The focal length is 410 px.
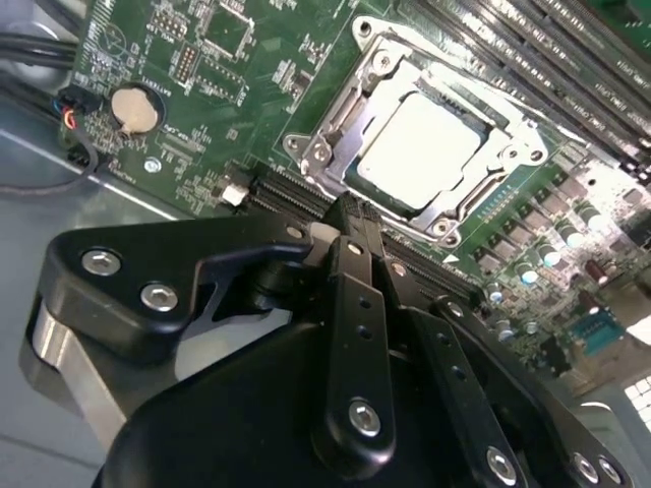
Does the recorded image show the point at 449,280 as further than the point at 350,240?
Yes

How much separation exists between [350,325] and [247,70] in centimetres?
12.7

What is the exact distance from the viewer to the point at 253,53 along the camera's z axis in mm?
163

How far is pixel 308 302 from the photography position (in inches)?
4.40

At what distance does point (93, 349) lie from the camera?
0.067 metres

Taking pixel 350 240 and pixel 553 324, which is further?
pixel 553 324

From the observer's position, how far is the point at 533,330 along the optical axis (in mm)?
238

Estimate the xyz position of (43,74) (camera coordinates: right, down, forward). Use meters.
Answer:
(-0.131, -0.079, 0.187)

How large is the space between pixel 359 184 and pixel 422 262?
59mm

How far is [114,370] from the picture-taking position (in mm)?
65

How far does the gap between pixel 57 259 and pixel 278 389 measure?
0.043 m

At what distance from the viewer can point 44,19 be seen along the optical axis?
17.5 centimetres

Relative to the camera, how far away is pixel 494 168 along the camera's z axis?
0.183 m

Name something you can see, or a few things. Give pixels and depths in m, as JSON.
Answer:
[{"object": "cpu cover", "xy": [478, 203], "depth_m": 0.189}]

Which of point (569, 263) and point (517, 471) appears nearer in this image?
point (517, 471)

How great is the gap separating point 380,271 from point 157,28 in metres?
0.131

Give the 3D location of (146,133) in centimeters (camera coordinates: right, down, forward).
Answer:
(-8.1, -5.0, 18.5)

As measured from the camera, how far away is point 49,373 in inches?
2.95
